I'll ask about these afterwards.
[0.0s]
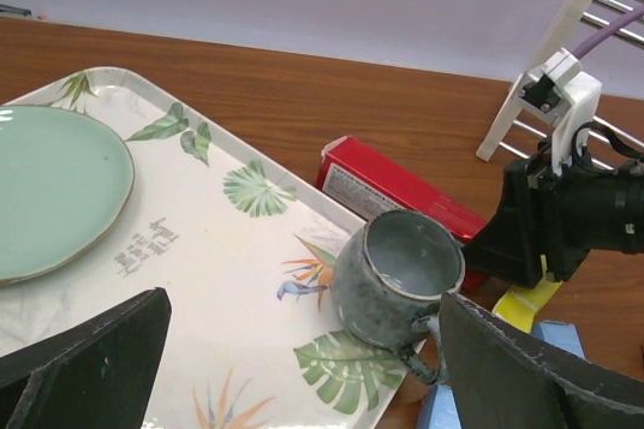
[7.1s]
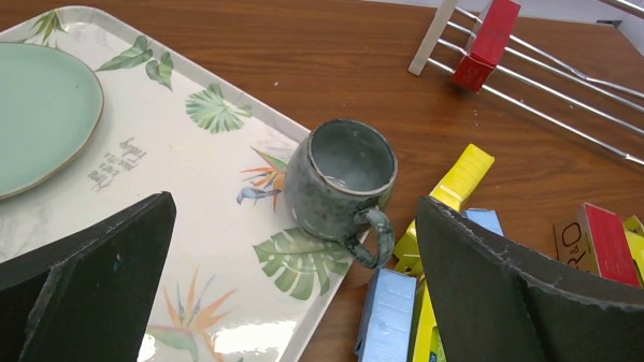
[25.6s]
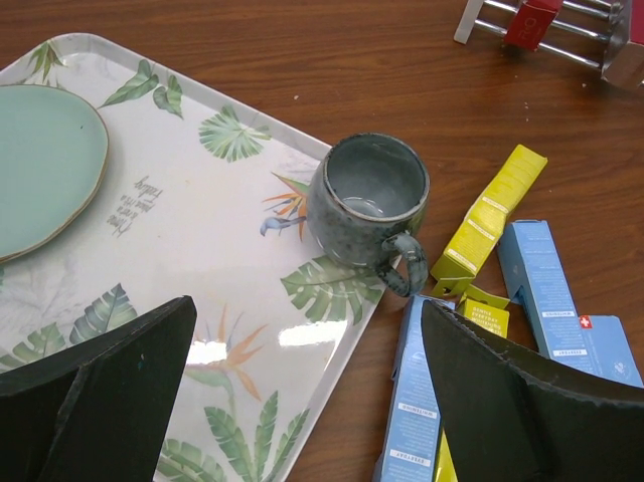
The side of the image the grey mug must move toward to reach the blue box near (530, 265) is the right.
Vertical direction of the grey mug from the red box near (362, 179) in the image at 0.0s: down
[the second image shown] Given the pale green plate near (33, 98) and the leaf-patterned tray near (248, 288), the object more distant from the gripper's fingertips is the pale green plate.
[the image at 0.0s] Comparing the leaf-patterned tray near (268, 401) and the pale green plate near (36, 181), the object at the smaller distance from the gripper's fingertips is the leaf-patterned tray.
